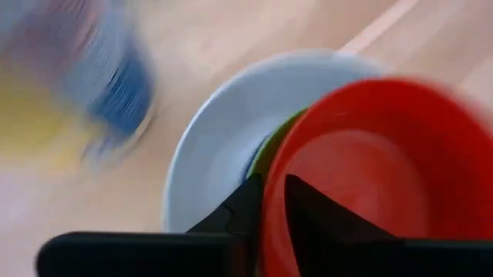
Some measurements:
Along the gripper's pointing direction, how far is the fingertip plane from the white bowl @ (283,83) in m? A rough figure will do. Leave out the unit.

0.09

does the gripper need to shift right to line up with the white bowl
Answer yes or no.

yes

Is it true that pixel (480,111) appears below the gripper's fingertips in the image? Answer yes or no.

no

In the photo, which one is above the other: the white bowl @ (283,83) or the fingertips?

the white bowl @ (283,83)

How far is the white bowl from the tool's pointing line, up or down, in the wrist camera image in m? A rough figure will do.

0.03 up

